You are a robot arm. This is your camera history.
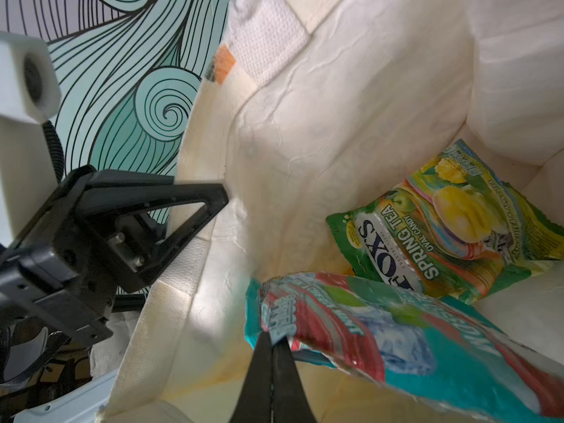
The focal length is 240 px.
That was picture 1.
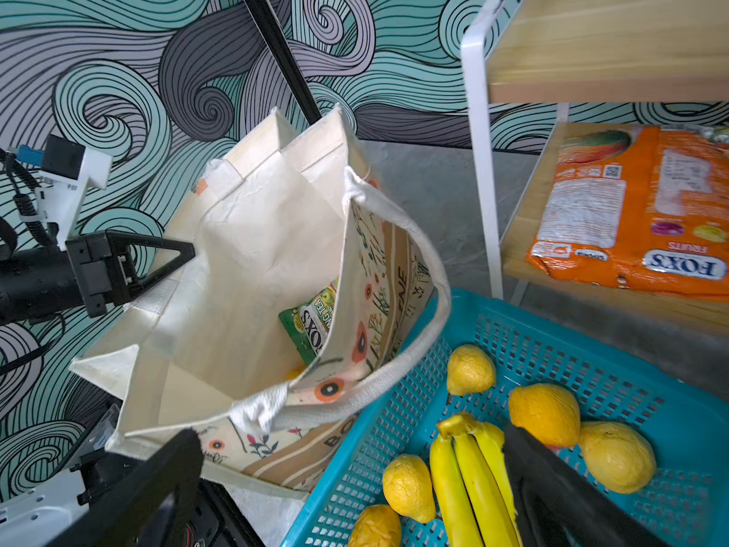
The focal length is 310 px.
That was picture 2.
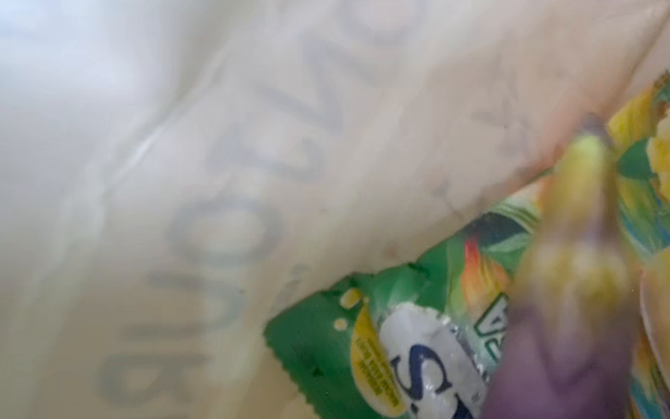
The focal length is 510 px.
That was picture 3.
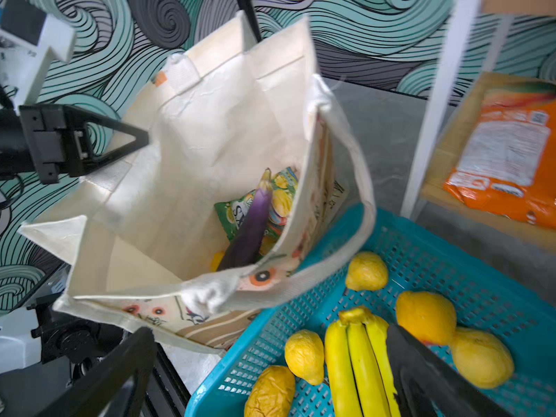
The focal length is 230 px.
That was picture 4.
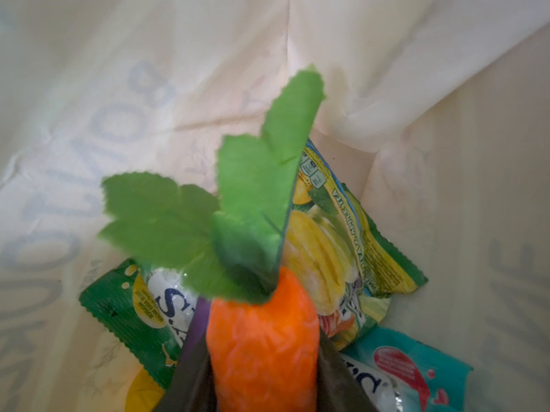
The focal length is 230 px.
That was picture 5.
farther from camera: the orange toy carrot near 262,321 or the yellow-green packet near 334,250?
the yellow-green packet
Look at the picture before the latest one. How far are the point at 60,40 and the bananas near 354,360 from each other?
45.7cm
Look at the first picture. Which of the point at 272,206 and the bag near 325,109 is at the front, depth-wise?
the bag near 325,109
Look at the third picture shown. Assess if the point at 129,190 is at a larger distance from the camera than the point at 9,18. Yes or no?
yes
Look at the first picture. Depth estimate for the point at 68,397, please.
30.7cm
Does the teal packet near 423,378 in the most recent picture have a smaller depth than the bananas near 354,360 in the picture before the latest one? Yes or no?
yes
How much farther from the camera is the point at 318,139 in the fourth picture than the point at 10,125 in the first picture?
8.6cm
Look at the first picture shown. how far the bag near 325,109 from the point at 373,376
14.2cm
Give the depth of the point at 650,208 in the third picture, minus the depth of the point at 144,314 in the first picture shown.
-5.0cm
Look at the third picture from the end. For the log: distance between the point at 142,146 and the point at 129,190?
1.0cm
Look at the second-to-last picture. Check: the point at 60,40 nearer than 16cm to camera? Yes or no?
no
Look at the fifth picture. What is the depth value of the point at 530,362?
9.3cm
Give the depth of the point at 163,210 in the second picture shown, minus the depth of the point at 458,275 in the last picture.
49.9cm
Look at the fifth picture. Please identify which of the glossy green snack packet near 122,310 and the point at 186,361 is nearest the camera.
the point at 186,361
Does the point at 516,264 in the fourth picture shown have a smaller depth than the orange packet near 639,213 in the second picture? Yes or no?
no
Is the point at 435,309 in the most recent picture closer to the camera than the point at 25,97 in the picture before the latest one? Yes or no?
yes
